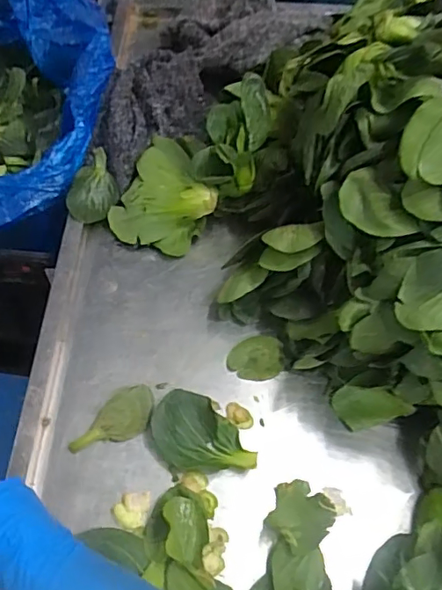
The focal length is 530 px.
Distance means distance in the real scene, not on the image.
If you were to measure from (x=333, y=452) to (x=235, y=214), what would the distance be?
0.280 meters

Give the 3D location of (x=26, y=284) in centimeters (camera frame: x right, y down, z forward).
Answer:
(-24.8, -1.2, 65.4)

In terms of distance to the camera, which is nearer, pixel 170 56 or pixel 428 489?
pixel 428 489

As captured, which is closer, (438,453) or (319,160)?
(438,453)

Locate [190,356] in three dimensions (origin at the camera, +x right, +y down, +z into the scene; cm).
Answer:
(-3.4, 6.5, 54.0)

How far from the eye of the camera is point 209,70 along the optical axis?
0.714 metres

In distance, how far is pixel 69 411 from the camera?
489mm

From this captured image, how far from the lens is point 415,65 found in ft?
1.662

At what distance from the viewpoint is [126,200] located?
0.599m

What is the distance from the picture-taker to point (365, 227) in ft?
1.512

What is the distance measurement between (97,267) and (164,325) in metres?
0.102

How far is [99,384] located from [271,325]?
0.608 ft

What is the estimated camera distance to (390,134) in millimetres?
480

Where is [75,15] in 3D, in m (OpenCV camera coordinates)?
(-0.211, -0.386, 0.781)

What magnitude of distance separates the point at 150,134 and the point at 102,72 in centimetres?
11.1

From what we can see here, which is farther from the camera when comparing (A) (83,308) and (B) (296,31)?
(B) (296,31)

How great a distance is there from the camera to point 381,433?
0.519 meters

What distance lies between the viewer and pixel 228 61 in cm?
70.3

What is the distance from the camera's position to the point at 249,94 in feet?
2.022

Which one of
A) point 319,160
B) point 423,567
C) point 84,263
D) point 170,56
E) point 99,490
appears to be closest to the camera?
point 423,567

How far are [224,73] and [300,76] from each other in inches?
5.78

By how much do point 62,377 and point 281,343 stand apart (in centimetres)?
22.2

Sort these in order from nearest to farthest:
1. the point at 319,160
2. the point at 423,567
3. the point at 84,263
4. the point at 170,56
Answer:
1. the point at 423,567
2. the point at 319,160
3. the point at 84,263
4. the point at 170,56
